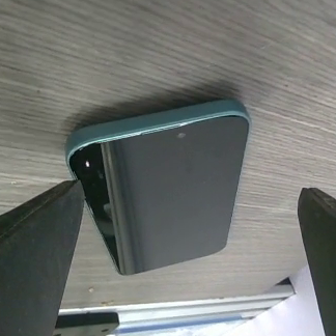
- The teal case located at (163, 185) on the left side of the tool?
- yep
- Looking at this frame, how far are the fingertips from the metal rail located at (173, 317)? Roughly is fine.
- 288 mm
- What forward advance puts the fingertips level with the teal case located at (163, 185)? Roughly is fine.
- 17 mm
